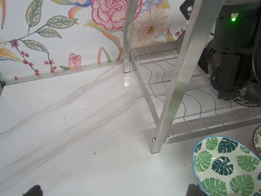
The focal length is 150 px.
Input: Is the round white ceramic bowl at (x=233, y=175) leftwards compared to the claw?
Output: no
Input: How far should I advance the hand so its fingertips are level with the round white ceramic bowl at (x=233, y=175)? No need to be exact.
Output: 5 in
